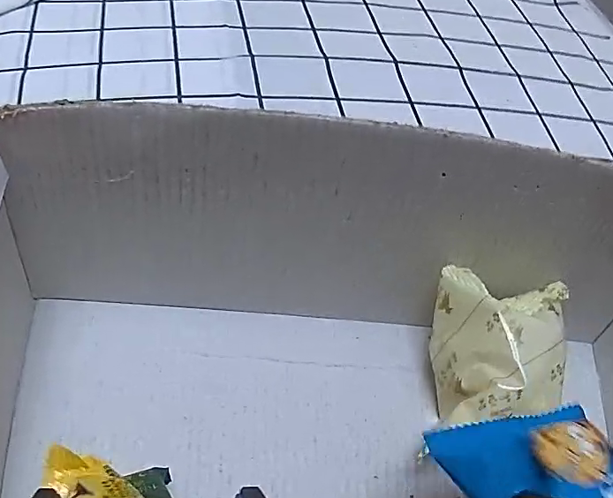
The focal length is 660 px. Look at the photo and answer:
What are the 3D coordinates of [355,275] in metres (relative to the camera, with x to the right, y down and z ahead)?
(0.020, 0.010, 0.275)

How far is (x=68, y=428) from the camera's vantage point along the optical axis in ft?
0.81

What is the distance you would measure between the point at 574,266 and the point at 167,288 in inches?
6.97

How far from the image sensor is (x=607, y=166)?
0.760ft

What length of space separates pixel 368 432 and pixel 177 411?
0.08m

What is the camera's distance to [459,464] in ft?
0.60

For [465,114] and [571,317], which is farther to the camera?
[465,114]

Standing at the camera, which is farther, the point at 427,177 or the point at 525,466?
the point at 427,177

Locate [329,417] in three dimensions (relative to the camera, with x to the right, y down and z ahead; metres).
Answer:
(0.011, 0.069, 0.270)

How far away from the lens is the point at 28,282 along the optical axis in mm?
266

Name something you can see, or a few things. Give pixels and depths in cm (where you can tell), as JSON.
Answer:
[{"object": "blue cookie packet", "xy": [510, 465], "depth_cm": 17.7}, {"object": "white cardboard box", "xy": [333, 139], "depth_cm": 22.2}, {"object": "cream packet", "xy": [496, 346], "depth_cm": 24.9}, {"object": "green packet", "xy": [156, 483]}]

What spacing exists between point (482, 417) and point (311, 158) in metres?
0.11

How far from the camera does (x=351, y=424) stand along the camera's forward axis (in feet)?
0.88

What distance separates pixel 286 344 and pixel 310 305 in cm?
2.0

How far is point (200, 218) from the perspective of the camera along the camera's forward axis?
246mm

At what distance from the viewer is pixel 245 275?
0.27m

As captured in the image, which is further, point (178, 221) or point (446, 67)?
point (446, 67)

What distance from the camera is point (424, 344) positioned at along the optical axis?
298mm
